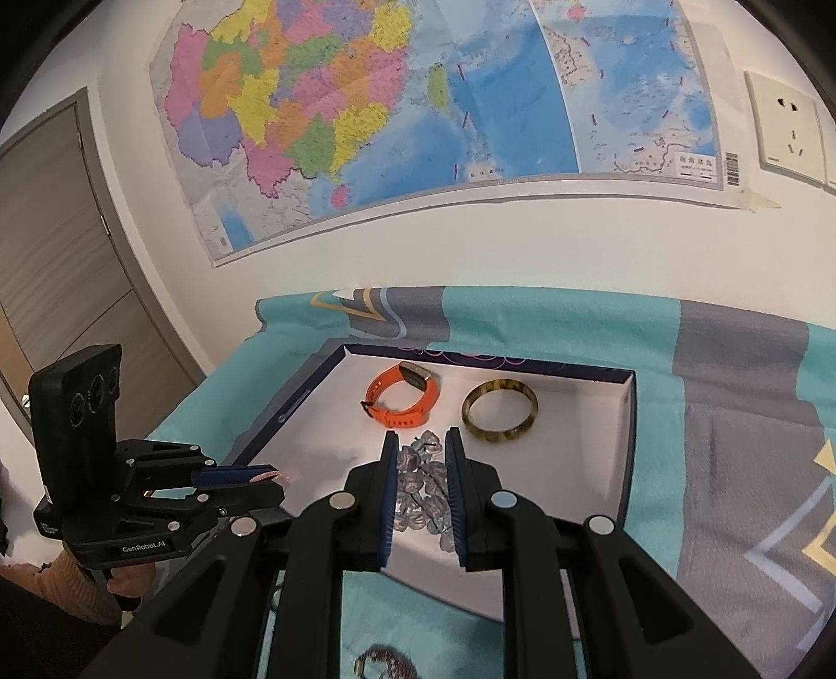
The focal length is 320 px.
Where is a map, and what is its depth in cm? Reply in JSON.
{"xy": [300, 114], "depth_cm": 28.8}
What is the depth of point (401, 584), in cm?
16.5
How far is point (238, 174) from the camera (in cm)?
40.8
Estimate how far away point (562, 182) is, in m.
0.226
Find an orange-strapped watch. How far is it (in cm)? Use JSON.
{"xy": [416, 375], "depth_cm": 29.0}
